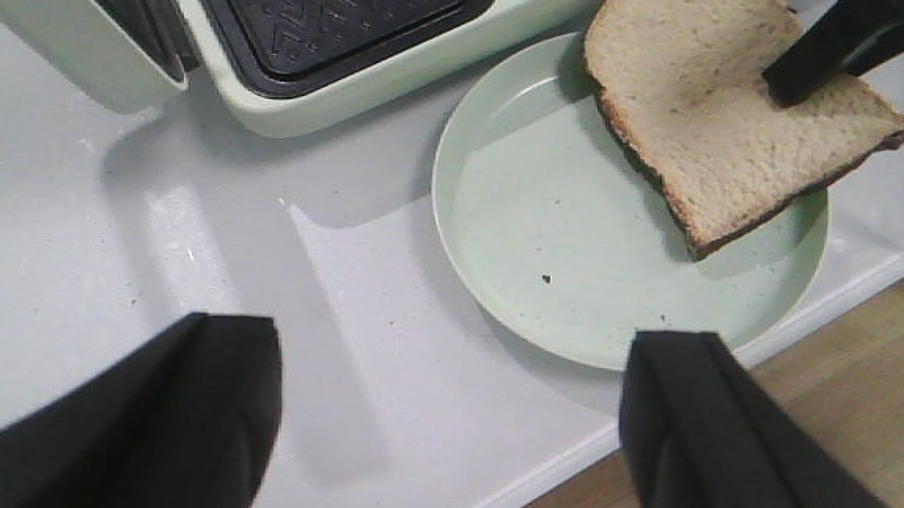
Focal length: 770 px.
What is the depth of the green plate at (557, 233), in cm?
35.8
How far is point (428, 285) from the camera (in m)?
0.371
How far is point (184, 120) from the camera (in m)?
0.423
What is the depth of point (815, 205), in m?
0.365
